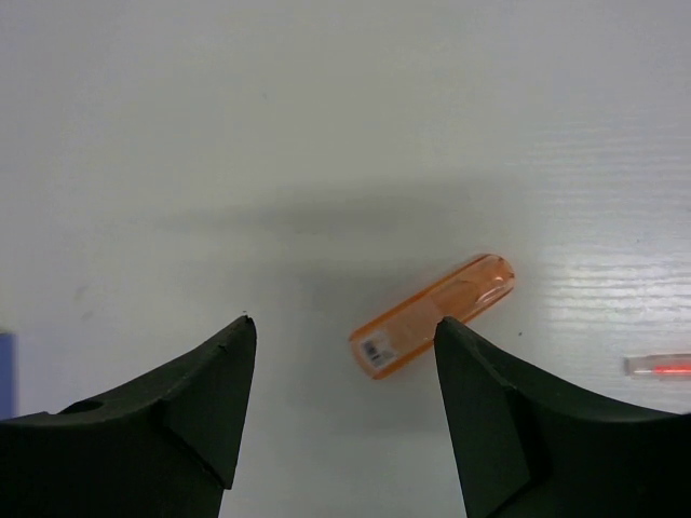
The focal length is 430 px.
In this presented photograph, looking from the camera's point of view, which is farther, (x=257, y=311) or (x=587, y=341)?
(x=257, y=311)

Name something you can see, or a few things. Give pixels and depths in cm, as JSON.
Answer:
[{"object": "thin white-red pen", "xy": [660, 367], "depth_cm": 17.9}]

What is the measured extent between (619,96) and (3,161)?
15.72 inches

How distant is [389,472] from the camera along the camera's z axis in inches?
8.55

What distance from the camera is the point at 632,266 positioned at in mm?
183

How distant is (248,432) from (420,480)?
100mm

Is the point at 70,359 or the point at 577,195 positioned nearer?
the point at 577,195

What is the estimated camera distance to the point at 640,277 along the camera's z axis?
0.18 m

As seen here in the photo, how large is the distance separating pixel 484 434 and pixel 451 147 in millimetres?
149

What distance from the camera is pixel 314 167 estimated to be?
23.2 cm

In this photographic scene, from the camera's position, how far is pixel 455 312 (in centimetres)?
19.8

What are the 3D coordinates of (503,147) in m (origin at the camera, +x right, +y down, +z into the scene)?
(0.071, -0.056, 0.201)

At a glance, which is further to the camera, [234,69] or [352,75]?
[234,69]

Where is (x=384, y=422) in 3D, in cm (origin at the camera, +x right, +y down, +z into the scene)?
(1.6, 8.2, 21.8)

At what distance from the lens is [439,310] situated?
0.20m

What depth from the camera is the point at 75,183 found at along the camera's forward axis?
29.0cm

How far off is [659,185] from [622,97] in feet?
0.14

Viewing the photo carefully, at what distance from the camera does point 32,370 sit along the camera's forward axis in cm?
30.2
